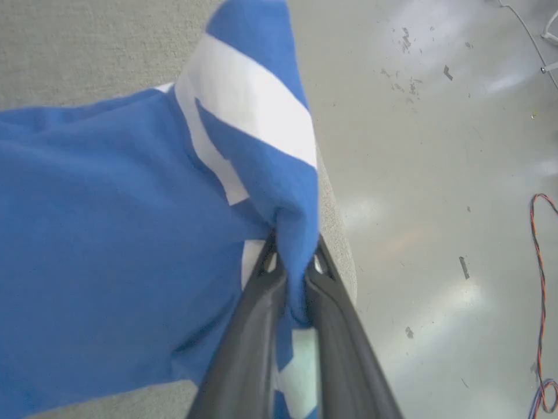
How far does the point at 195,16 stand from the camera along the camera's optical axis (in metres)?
0.220

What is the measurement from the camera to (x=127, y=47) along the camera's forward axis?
0.639 feet

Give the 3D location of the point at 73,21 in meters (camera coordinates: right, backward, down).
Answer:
(-0.133, -0.181, -0.122)

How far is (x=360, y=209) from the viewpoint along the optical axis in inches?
30.36

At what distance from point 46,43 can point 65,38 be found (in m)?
0.012

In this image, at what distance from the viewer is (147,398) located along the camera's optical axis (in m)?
0.174

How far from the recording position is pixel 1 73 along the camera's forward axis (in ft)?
0.518

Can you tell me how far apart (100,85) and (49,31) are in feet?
0.144

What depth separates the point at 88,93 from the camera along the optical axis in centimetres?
17.9

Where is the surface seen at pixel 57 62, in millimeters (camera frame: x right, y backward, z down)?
(-136, -173, -90)

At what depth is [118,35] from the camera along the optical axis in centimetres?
19.3

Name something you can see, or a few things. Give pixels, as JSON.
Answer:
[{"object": "orange cable", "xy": [536, 235]}, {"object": "royal-blue jersey garment", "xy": [57, 233]}, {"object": "pale glossy floor", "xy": [435, 174]}]

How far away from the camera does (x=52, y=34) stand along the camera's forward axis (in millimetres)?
174
